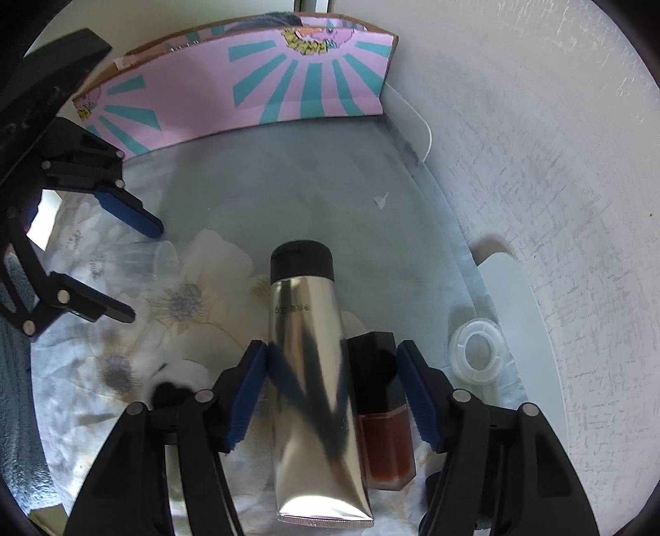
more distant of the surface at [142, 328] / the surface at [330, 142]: The surface at [330, 142].
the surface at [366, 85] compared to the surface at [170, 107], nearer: The surface at [170, 107].
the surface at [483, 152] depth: 15 centimetres.
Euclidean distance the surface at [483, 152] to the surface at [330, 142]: 12 centimetres.
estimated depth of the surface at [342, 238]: 15 centimetres.
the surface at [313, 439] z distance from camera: 8 centimetres.
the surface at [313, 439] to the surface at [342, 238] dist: 11 centimetres.
